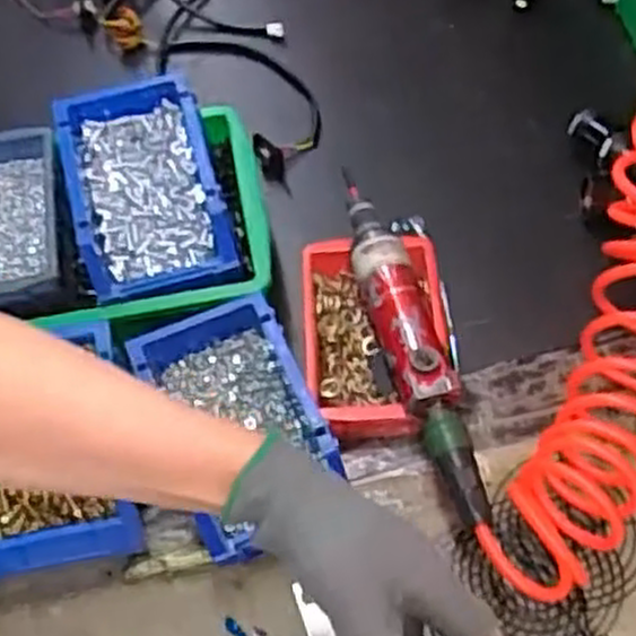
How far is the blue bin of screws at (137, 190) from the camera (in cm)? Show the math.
Endpoints: (121, 86), (169, 293)
Actual size ~ 15.3 cm
Size in the image = sqrt((169 - 121)**2 + (293 - 86)**2) = 212 px
Focal length ~ 890 px
Distance = focal length * actual size / size in the image = 890 * 15.3 / 212 = 64.2 cm
